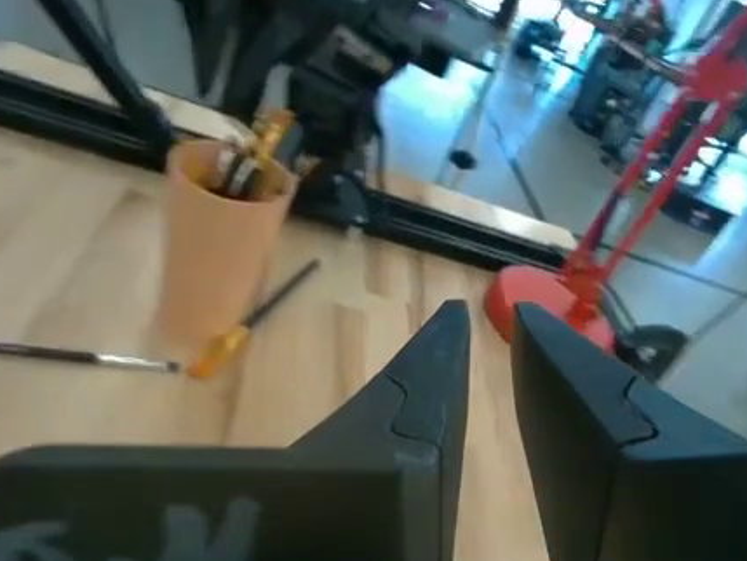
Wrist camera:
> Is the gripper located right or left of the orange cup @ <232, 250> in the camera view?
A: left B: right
B
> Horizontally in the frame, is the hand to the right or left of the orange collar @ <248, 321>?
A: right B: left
A
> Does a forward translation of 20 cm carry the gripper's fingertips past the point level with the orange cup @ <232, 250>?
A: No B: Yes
A
